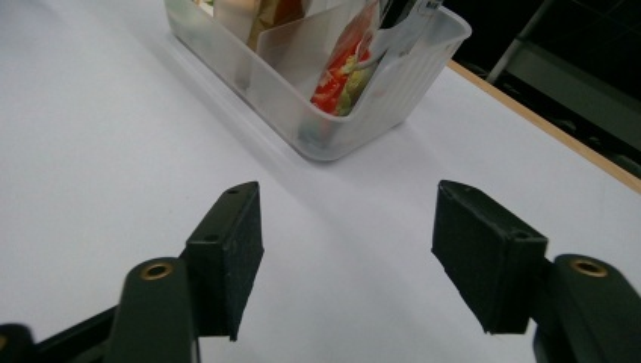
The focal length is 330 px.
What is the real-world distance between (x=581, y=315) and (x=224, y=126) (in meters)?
0.235

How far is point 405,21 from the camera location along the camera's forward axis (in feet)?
0.543

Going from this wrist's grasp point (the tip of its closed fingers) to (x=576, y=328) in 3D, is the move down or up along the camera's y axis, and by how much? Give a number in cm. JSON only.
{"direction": "down", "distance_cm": 1.8}

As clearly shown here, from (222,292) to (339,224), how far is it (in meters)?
0.152

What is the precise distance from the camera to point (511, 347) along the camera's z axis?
7.59 inches

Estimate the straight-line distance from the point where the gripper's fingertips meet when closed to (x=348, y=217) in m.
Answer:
0.113

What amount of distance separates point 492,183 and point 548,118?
6.356ft

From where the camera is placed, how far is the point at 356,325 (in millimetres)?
178

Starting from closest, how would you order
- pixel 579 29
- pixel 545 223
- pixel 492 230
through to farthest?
1. pixel 492 230
2. pixel 545 223
3. pixel 579 29

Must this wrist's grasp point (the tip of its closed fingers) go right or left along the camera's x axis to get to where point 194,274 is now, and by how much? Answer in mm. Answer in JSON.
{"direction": "left", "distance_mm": 35}

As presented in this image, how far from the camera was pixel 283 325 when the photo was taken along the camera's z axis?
0.169 m

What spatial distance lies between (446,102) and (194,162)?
268 millimetres

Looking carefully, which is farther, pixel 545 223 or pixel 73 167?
pixel 545 223

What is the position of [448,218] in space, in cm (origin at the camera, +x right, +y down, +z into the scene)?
(3.6, 1.0, 9.2)

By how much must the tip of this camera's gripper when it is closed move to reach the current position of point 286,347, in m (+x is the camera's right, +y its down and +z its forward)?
(-0.025, 0.076, 0.051)

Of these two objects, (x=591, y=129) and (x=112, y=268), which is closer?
(x=112, y=268)

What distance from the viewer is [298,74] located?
0.297 m

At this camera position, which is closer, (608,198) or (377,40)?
(377,40)

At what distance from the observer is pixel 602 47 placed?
144.7cm

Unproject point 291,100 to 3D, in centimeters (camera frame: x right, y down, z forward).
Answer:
(-1.9, -5.3, 21.5)

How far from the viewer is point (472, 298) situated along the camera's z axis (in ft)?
0.267

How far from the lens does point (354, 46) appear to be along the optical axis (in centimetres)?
22.5

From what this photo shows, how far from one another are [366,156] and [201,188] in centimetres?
12.8

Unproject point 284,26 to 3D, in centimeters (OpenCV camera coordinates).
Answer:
(-2.5, -11.0, 23.4)

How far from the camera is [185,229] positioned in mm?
190

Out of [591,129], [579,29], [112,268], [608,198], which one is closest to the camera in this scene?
[112,268]

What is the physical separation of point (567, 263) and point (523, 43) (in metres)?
1.699
